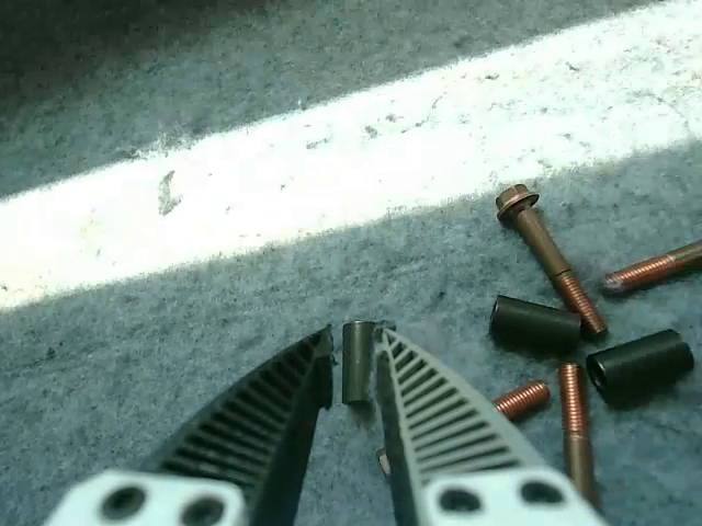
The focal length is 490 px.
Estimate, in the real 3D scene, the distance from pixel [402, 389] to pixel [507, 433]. 23 mm
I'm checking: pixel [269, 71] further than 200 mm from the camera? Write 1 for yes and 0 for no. 1
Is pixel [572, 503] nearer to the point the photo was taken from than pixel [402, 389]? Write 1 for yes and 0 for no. 1
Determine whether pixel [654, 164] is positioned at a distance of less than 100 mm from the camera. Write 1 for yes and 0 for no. 0
